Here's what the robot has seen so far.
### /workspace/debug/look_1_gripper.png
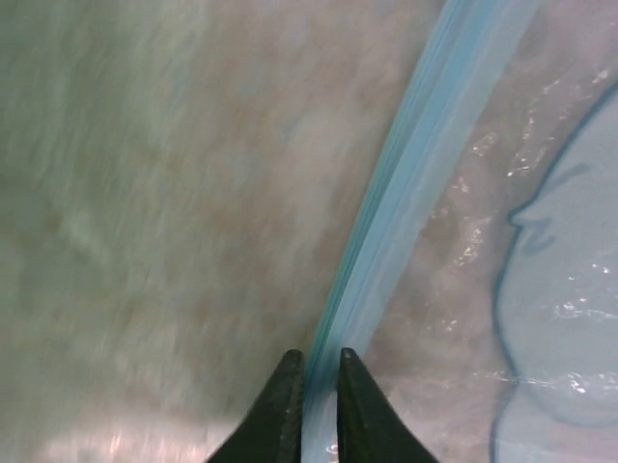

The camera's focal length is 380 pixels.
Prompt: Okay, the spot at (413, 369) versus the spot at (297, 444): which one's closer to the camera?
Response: spot at (297, 444)

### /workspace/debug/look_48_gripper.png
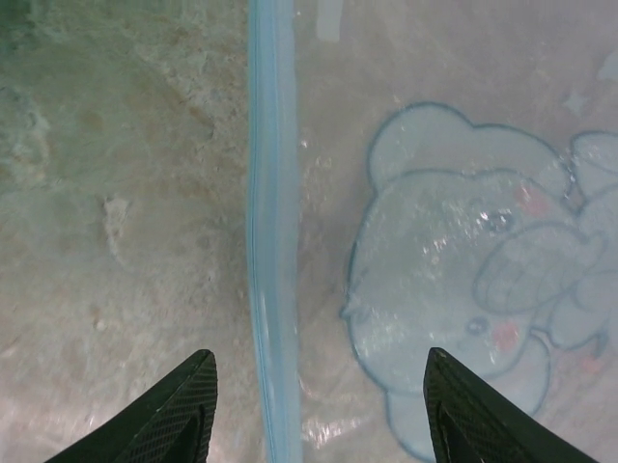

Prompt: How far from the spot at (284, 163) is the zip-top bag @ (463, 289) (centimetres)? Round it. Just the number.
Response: 10

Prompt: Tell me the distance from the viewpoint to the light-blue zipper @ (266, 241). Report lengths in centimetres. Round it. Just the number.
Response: 15

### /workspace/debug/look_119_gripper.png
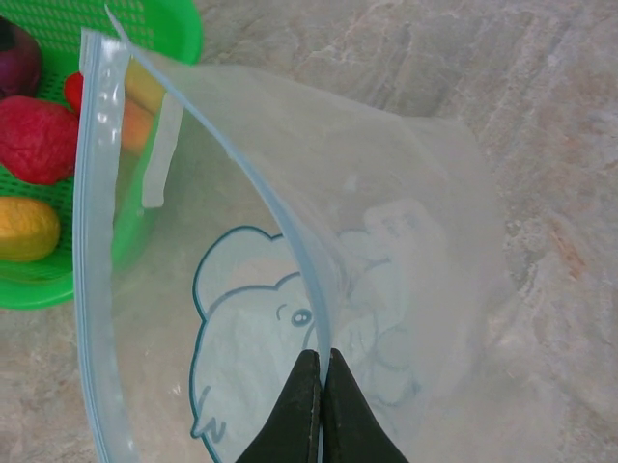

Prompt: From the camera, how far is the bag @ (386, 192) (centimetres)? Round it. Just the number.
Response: 35

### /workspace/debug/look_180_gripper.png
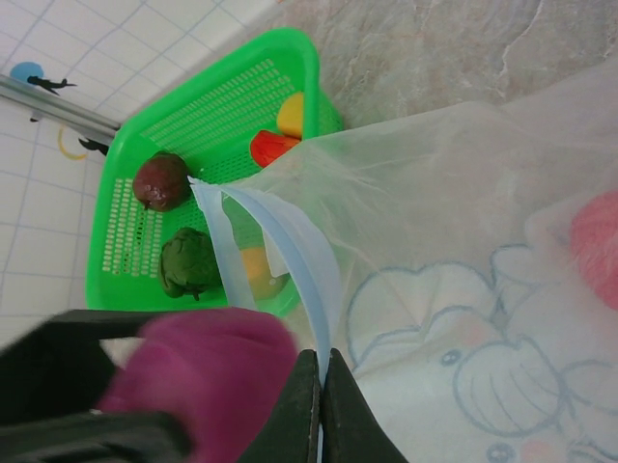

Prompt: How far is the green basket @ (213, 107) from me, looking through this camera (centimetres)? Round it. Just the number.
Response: 43

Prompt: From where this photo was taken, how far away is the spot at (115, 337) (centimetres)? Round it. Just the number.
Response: 17

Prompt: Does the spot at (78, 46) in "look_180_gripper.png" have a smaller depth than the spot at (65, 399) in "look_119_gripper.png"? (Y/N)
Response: N

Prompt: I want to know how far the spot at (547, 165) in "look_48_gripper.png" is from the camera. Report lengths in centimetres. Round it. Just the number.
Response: 19

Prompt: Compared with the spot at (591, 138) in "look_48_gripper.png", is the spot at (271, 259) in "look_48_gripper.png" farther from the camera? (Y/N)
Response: N

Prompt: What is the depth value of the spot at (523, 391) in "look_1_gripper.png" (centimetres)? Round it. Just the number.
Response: 10

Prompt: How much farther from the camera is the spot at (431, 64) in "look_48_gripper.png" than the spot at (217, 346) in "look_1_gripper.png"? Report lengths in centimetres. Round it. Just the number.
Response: 7

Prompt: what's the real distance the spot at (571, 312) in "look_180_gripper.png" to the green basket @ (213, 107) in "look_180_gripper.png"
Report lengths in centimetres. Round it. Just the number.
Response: 39

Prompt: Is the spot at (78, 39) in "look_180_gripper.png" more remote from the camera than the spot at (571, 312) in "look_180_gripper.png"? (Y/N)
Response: Y

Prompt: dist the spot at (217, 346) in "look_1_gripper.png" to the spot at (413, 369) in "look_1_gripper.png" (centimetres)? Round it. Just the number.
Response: 5

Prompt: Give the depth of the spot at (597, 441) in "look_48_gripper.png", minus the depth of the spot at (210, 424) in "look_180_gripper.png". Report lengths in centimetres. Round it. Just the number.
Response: 10

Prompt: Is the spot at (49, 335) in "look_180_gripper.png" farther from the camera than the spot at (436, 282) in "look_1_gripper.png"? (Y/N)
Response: Y

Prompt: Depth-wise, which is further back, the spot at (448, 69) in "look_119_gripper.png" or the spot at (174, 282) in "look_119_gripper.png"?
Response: spot at (448, 69) in "look_119_gripper.png"

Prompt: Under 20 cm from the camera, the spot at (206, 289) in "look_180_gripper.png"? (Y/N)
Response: N

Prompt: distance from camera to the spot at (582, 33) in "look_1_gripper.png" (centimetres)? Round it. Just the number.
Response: 10

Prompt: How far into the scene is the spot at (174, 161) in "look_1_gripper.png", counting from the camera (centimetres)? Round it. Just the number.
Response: 9

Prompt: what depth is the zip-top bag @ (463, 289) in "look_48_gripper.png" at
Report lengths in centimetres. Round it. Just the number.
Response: 18

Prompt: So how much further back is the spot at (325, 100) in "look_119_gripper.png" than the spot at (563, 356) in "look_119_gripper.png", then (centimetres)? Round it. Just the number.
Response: 6

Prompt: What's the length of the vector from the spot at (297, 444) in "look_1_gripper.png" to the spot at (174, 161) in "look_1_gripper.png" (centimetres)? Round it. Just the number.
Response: 7

